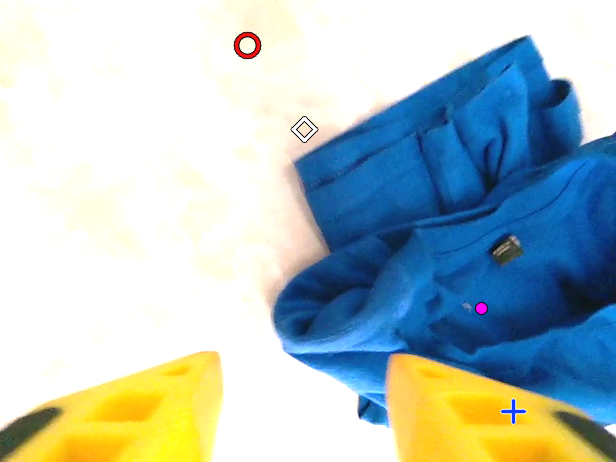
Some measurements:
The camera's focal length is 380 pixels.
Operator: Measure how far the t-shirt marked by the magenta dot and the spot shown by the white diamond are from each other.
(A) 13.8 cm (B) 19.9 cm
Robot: (A)
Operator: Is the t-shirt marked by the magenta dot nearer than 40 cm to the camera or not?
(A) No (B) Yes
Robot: (B)
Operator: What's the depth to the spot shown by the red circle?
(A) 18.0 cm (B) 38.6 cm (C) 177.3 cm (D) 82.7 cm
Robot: (A)
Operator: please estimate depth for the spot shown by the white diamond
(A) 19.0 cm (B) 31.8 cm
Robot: (A)
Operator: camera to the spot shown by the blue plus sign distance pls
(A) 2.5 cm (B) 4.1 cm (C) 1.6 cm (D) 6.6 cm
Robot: (D)
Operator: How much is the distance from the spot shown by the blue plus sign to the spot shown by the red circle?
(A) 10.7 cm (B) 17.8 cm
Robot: (B)
